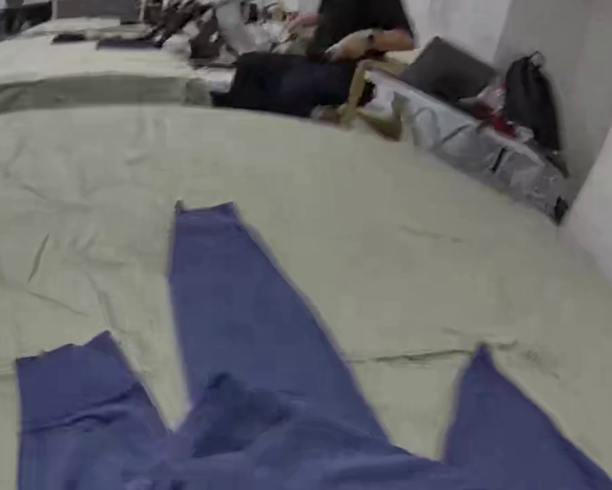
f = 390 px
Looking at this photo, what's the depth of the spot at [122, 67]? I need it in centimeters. 119.6cm.
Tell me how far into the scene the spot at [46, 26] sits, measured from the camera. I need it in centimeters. 298.9cm.
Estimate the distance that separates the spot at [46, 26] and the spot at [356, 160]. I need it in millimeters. 3927mm.
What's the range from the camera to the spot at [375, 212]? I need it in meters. 0.623m.
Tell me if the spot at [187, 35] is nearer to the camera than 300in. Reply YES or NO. YES.
